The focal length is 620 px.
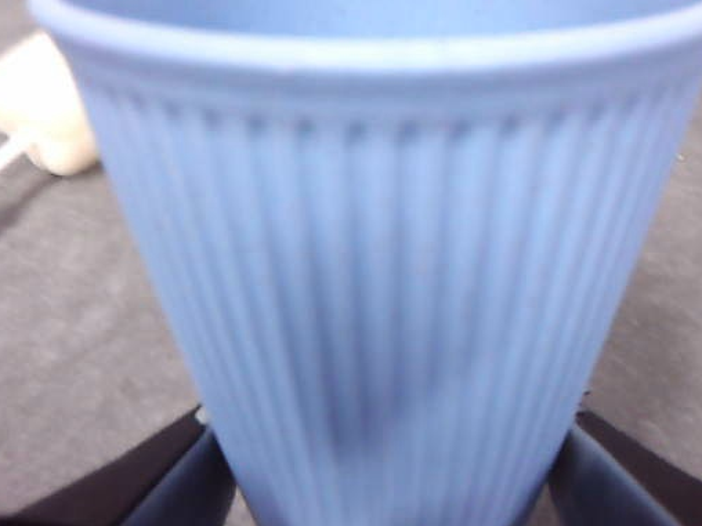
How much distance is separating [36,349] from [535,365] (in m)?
0.202

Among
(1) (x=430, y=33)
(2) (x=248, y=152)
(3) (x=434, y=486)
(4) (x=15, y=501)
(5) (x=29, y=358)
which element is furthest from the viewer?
(5) (x=29, y=358)

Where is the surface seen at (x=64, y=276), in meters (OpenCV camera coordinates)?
(-0.110, 0.006, 0.248)

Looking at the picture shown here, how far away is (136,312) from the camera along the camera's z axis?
0.761 ft

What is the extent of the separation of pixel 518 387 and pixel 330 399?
0.021 metres

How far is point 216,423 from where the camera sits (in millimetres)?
86

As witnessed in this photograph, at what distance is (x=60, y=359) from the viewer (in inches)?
8.61

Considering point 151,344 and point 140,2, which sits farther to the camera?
point 151,344

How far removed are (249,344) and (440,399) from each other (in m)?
0.022

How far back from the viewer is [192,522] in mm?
94

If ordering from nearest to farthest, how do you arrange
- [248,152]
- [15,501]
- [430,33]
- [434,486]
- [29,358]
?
[248,152], [434,486], [430,33], [15,501], [29,358]

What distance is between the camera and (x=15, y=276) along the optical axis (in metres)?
0.251

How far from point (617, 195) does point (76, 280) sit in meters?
0.229

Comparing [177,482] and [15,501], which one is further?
[15,501]

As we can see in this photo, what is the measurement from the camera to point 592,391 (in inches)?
7.49

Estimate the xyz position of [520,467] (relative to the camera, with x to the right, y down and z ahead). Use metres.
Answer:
(0.023, 0.028, 0.082)

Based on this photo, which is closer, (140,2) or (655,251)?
(140,2)

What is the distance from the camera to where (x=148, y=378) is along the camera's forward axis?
8.25 inches

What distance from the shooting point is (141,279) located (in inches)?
9.60

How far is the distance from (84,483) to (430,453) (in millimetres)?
45

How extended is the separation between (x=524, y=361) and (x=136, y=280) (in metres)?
0.203

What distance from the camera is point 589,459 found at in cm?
9.4

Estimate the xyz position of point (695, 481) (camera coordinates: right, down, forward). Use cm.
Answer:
(4.6, 2.9, 8.0)
